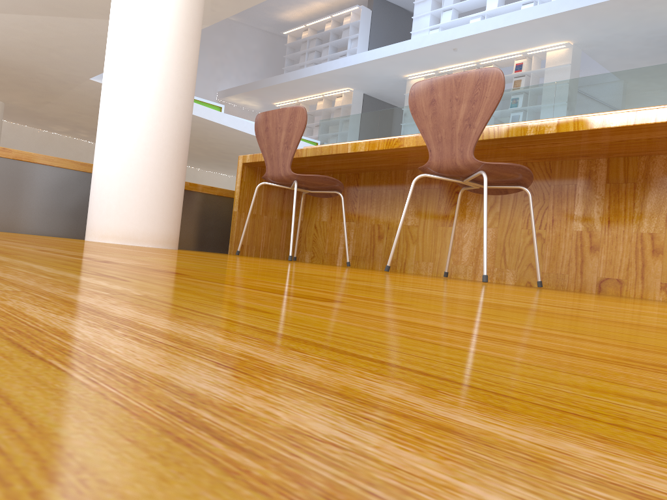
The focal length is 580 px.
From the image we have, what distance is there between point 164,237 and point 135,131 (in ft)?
1.63

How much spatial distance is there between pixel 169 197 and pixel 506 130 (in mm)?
1530

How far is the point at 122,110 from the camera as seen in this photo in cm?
261

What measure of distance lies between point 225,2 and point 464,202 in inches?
187

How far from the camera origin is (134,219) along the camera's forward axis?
2.61 metres

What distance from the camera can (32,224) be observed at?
2926 mm

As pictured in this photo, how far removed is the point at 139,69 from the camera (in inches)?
103

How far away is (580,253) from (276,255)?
189cm

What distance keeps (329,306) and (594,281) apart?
2334 millimetres

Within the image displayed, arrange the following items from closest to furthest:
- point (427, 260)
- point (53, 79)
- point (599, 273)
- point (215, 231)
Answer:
1. point (599, 273)
2. point (427, 260)
3. point (215, 231)
4. point (53, 79)

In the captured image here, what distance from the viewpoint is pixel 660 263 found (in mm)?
2169

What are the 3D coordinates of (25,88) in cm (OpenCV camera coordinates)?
(-530, -278, 994)

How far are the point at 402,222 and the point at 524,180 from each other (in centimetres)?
46

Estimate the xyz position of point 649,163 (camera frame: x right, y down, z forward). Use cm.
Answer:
(122, -33, 223)

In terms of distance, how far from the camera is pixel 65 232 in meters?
3.04

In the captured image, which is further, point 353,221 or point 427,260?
point 353,221

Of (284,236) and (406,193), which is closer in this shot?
(406,193)

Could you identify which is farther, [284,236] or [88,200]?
[284,236]

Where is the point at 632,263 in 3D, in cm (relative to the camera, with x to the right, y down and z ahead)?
(116, 5, 224)

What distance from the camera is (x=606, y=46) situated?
9.86 meters

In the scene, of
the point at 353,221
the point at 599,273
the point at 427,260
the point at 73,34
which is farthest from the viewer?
the point at 73,34

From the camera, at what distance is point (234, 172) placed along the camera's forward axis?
1551cm

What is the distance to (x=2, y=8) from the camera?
683cm
